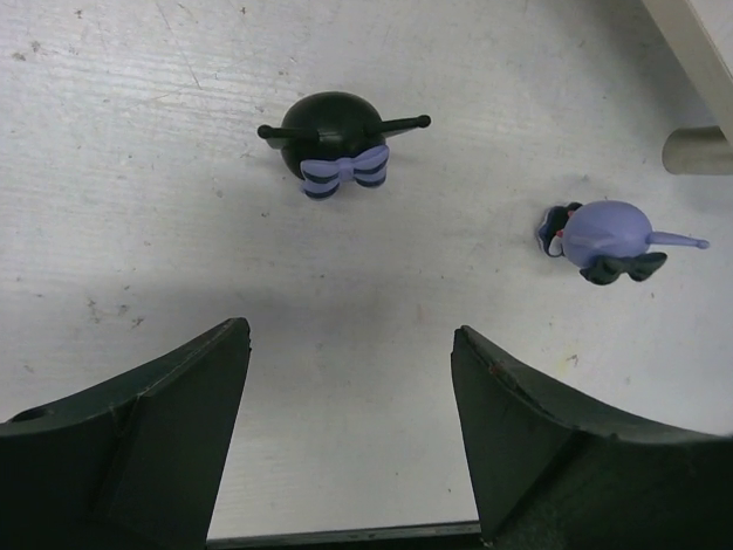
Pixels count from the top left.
deeper of pixel column 357, row 433 and pixel column 326, row 188:
pixel column 357, row 433
pixel column 697, row 419 depth value:
30.5 cm
pixel column 732, row 282 depth estimate:
28.5 cm
pixel column 670, row 387 z-depth:
29.2 cm
